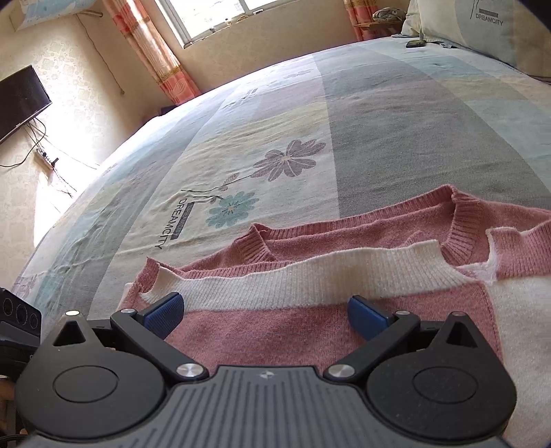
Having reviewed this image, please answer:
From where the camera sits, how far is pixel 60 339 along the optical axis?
2.47 inches

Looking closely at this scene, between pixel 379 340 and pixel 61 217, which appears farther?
pixel 61 217

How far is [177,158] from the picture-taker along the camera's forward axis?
0.561m

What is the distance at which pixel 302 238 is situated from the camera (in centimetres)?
22.7

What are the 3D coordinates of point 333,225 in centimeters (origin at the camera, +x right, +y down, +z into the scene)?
(5.9, -0.9, 22.5)

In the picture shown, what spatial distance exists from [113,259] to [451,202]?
45.4 centimetres

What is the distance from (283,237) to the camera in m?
0.243

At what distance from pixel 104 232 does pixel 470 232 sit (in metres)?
0.591

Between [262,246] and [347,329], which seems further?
[262,246]

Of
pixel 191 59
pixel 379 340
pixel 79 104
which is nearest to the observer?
pixel 379 340

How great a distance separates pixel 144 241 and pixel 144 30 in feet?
8.465

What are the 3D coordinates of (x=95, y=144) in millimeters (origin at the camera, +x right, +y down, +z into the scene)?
(-1462, -774, 1732)

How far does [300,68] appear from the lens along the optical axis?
2.655ft

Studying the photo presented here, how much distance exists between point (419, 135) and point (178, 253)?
0.342 metres

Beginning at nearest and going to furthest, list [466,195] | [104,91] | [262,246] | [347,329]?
[347,329] < [466,195] < [262,246] < [104,91]

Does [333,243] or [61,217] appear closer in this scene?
[333,243]

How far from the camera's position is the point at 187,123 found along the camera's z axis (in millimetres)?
820

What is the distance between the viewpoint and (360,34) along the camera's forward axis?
5.002 ft

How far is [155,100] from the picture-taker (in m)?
2.293

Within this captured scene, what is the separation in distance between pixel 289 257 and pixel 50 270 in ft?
2.202

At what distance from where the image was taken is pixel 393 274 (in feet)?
0.485

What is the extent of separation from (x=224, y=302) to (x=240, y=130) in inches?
16.72

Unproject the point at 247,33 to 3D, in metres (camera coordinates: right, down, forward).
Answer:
(-0.180, -1.842, 1.810)
